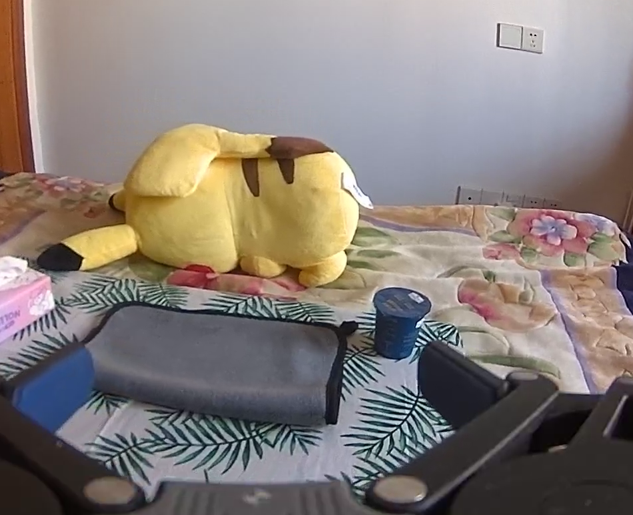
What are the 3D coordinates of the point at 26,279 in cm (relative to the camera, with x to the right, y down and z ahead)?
(-36.2, 3.1, 54.6)

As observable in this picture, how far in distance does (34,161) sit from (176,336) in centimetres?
169.8

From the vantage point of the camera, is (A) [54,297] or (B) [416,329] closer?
(B) [416,329]

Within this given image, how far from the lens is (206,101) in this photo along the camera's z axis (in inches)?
66.00

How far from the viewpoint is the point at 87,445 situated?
1.278ft

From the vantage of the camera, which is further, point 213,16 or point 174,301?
point 213,16

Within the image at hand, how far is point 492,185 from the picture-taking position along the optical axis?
1658mm

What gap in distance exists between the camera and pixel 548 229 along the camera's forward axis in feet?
3.016

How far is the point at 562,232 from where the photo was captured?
91.0cm

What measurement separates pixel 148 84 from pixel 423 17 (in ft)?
3.333

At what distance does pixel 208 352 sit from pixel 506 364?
367 mm

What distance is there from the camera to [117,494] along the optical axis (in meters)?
0.054

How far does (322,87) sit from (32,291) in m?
1.289

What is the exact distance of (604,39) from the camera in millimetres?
1376

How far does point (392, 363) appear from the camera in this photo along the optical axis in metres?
0.553

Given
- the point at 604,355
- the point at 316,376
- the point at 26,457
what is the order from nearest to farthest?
the point at 26,457 < the point at 316,376 < the point at 604,355

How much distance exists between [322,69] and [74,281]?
1200 millimetres

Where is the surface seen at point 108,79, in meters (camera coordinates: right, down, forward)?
(-0.784, -0.679, 1.680)

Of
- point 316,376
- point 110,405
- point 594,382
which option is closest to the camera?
point 110,405

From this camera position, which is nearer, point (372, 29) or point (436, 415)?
point (436, 415)

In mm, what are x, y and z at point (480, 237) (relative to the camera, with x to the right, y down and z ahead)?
(318, -36, 917)

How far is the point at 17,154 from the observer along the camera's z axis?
5.594ft

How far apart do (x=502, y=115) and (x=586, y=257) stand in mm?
864
